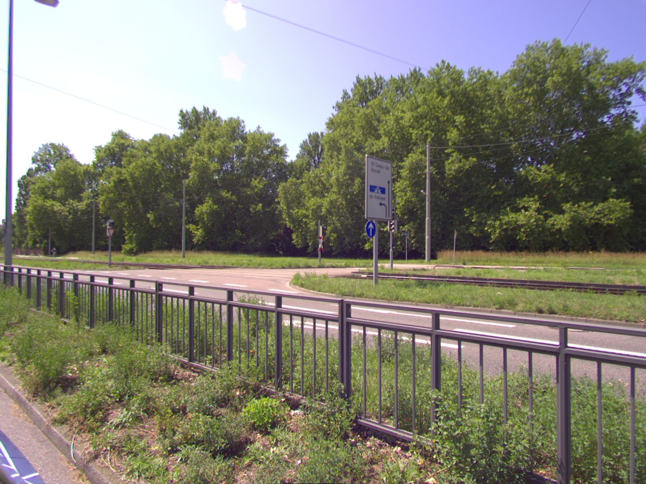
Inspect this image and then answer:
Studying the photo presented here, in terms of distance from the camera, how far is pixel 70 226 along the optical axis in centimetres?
7820

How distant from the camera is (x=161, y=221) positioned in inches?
2533

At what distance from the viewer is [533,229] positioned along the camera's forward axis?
3689 centimetres

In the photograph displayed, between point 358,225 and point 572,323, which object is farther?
point 358,225

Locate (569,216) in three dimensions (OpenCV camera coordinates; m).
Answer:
(22.20, -2.20, 36.62)

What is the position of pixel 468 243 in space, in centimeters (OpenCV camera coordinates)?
(1471, 18, 4111)

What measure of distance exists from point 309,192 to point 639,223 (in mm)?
35810

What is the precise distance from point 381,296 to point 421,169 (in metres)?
31.7

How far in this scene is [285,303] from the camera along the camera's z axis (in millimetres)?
11926

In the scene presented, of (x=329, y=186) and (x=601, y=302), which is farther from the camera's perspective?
(x=329, y=186)

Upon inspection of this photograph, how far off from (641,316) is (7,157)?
16234mm

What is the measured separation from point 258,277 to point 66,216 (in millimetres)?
73608

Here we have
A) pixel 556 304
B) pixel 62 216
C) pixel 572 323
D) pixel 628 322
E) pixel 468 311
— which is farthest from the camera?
pixel 62 216

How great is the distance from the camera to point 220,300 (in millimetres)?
12320

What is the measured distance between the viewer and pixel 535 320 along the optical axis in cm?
953

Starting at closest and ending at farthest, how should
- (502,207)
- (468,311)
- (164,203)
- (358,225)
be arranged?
(468,311)
(502,207)
(358,225)
(164,203)

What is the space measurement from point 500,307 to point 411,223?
33.8 m

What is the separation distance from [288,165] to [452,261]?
47433mm

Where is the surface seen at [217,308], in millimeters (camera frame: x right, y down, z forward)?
(-2790, 1697, 10538)

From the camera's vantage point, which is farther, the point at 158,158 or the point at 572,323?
the point at 158,158

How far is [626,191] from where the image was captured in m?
40.0

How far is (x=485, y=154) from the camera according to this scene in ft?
156

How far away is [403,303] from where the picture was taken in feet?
39.0
